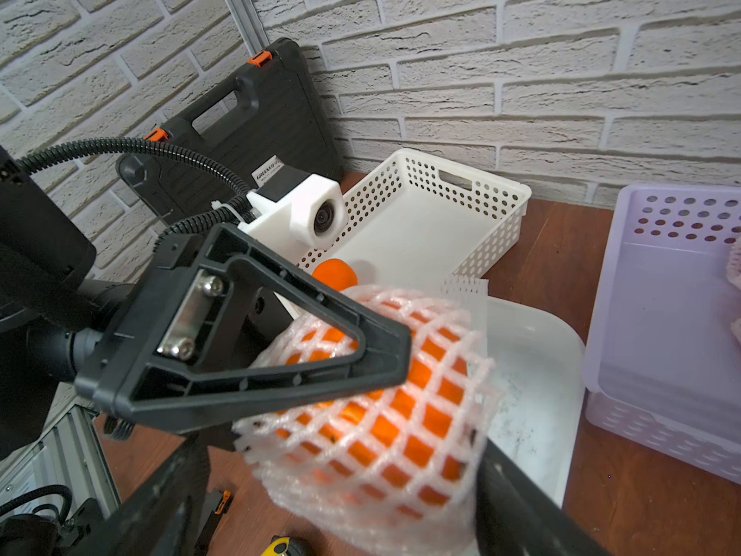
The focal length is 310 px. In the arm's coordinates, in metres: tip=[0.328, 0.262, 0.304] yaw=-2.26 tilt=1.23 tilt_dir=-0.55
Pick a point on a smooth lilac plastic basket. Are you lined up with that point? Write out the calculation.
Smooth lilac plastic basket: pixel (680, 392)
Going straight down, the gripper lands at: (338, 450)
Error right in the picture ≈ 0.233 m
Error up in the picture ≈ 0.096 m
Picture right, in the arm's axes = (cos(yaw), sin(yaw)) = (cos(-2.26), sin(-2.26)) = (-0.636, -0.772)
Picture up, in the arm's axes = (-sin(yaw), cos(yaw)) = (0.772, -0.636)
Move = error right × picture right + error up × picture up = 0.233 × (-0.636, -0.772) + 0.096 × (0.772, -0.636) = (-0.074, -0.241) m
Goal = tip + move = (0.328, 0.262) + (-0.074, -0.241) = (0.254, 0.021) m
Distance to move = √((-0.074)² + (-0.241)²) = 0.252 m
Lined up (within 0.02 m)? 0.252 ≥ 0.02, so no
